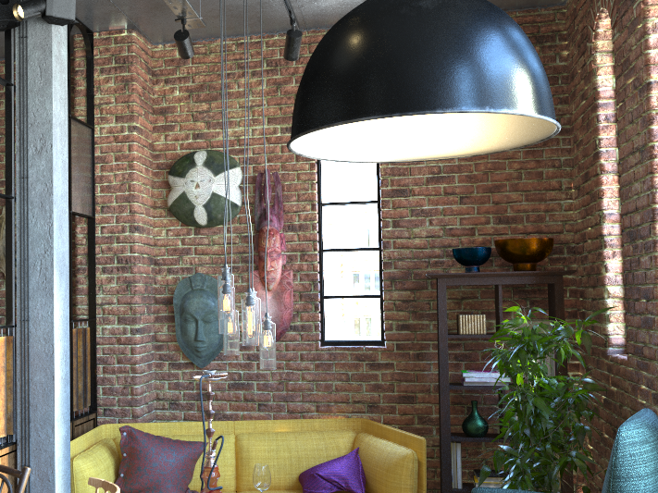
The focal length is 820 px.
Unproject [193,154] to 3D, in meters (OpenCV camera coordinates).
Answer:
(-0.90, -0.62, 5.39)

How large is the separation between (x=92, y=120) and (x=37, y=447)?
88.2 inches

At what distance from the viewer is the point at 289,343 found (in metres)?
5.38

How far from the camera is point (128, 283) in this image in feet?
16.8

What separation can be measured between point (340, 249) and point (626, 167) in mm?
1953

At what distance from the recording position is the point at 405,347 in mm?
5311

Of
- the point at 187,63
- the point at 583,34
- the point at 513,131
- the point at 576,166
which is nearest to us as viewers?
the point at 513,131

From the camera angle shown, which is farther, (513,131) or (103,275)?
(103,275)

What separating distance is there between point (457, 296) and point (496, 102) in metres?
3.91

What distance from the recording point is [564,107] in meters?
5.31

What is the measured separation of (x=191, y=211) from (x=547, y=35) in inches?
97.8

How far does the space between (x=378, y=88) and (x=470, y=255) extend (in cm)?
356

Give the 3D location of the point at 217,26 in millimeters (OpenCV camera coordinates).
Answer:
(-733, -1442, 5302)

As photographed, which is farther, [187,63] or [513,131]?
[187,63]

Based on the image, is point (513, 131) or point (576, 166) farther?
point (576, 166)

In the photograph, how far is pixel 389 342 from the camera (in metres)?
5.33

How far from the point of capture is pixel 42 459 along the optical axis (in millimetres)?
3928

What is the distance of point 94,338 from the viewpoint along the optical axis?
16.8 ft

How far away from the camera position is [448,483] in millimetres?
4909

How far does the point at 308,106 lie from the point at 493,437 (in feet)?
12.4

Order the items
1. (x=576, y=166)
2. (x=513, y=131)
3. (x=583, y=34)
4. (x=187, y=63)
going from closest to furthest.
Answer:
(x=513, y=131), (x=583, y=34), (x=576, y=166), (x=187, y=63)

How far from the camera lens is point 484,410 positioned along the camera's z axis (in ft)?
17.2

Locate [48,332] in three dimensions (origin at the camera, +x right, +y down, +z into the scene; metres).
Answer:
(-1.41, 0.44, 3.96)
